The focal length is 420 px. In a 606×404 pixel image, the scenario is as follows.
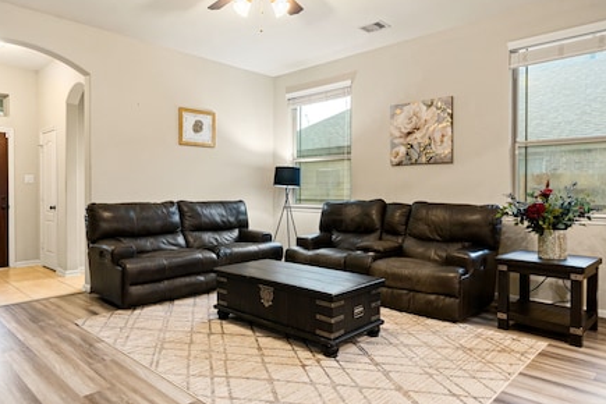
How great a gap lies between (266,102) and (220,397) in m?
4.95

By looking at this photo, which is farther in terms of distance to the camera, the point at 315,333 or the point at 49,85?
the point at 49,85

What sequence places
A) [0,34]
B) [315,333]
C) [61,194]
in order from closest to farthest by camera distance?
[315,333]
[0,34]
[61,194]

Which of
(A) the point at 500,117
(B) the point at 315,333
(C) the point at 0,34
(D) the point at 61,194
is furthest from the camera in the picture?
(D) the point at 61,194

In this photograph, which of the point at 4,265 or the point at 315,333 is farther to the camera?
the point at 4,265

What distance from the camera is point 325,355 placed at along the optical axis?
9.67 feet

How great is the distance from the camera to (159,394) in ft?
7.70

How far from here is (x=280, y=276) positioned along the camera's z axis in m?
3.36

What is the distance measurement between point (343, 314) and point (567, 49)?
321 centimetres

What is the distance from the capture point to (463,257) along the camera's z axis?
3848 mm

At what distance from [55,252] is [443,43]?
18.7 ft

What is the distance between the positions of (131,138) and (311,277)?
2.92 meters

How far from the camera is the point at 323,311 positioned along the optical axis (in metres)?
2.95

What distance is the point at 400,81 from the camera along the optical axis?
17.1 feet

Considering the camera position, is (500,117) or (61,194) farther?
(61,194)

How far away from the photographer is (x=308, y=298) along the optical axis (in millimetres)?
3036

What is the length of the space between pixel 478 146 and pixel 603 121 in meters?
1.04

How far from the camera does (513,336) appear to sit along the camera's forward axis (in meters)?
3.47

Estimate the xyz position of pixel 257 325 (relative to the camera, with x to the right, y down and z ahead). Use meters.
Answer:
(-0.39, 1.01, 3.50)

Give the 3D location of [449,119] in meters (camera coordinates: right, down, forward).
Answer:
(1.58, -0.92, 4.81)

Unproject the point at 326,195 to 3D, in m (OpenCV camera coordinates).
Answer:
(0.31, -0.09, 6.10)

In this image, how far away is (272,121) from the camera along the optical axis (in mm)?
6625

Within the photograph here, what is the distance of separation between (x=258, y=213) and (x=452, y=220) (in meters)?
2.96
